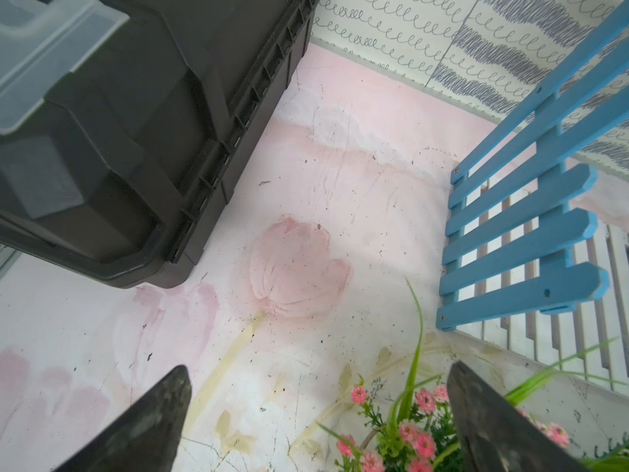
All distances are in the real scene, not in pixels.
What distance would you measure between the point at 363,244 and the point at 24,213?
26.7 cm

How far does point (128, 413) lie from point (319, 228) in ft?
0.82

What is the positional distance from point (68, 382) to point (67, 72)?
0.24 m

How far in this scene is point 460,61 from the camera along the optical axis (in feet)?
1.31

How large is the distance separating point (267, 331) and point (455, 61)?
0.46 m

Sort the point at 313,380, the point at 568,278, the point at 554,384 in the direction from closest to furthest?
the point at 568,278
the point at 313,380
the point at 554,384

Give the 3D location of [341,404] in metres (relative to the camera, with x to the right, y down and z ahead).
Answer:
(0.025, 0.148, 0.251)

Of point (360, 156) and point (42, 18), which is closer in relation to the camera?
point (42, 18)

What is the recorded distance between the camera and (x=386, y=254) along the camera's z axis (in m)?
0.31

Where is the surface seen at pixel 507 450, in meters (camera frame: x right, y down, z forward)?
(0.050, 0.052, 0.069)

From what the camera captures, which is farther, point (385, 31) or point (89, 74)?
point (385, 31)

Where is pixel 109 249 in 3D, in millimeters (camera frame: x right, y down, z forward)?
(-114, 7, 150)

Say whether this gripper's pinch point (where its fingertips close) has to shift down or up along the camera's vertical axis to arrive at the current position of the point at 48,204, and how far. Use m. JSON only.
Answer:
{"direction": "up", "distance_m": 0.061}

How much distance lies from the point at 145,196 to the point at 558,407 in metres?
0.42

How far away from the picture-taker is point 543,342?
0.926ft

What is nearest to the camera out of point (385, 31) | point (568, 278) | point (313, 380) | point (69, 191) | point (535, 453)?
point (535, 453)

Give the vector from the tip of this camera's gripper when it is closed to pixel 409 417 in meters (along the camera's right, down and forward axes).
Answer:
(0.048, 0.041, 0.045)

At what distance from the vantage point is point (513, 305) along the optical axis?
0.19 meters

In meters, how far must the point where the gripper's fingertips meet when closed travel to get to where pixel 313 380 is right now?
0.18

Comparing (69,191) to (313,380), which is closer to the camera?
(69,191)

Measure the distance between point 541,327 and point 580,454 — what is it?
11.8cm

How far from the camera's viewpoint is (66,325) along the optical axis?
0.796 ft

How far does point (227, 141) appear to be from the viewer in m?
0.21

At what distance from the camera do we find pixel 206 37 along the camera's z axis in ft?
0.52

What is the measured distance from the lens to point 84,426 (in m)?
0.22

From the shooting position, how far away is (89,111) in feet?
0.38

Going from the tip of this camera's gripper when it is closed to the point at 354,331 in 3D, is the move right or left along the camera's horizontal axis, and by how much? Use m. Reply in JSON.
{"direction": "right", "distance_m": 0.039}
